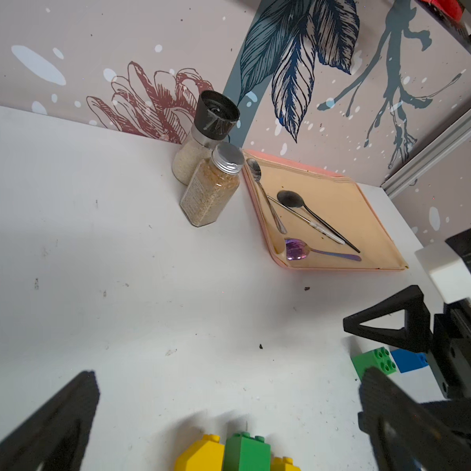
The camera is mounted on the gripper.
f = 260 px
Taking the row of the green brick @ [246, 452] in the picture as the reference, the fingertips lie above it.
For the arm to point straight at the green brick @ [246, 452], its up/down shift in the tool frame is 18.2 cm down.
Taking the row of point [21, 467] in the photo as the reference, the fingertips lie above it.
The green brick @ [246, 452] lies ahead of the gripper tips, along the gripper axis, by 6.3 cm.
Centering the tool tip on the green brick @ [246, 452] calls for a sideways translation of 1.8 cm to the right.
